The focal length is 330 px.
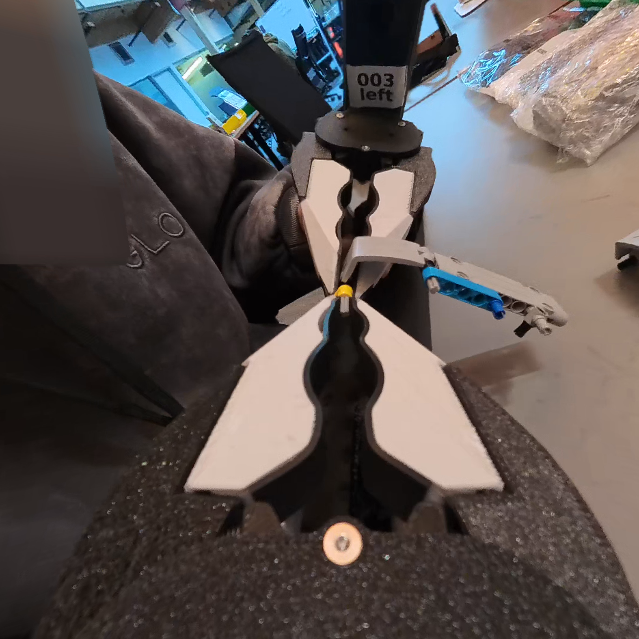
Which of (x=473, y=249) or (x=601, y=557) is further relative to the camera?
(x=473, y=249)

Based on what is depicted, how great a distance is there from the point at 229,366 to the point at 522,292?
0.763ft

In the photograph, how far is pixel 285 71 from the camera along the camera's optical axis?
1284 mm

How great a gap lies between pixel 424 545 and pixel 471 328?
20.2 cm

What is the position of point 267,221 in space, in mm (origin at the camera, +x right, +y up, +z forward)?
(-53, 102, 355)

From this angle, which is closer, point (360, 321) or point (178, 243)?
point (360, 321)

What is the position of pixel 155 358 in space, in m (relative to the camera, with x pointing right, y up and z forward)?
(-0.117, -0.029, 0.248)

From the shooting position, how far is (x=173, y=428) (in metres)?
0.078

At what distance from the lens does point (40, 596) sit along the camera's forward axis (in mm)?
150

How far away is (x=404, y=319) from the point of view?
0.258 meters

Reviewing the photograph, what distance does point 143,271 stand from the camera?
0.872 feet

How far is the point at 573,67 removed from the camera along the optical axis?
0.271 meters

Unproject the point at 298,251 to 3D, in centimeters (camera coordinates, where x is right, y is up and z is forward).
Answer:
(-2.0, 6.9, 34.4)

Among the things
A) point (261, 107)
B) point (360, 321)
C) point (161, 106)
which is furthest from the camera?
point (261, 107)

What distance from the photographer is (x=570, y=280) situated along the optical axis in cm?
20.1

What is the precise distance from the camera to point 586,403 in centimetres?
15.3

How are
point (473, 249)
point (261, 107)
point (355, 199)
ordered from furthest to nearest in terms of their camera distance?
point (261, 107) > point (473, 249) > point (355, 199)

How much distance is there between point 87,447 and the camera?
0.196 metres

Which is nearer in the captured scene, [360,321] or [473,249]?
[360,321]

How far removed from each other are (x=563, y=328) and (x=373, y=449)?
0.179 meters

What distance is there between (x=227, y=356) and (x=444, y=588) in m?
0.271

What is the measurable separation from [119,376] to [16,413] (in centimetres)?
5.2

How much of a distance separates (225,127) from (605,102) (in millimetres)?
4316
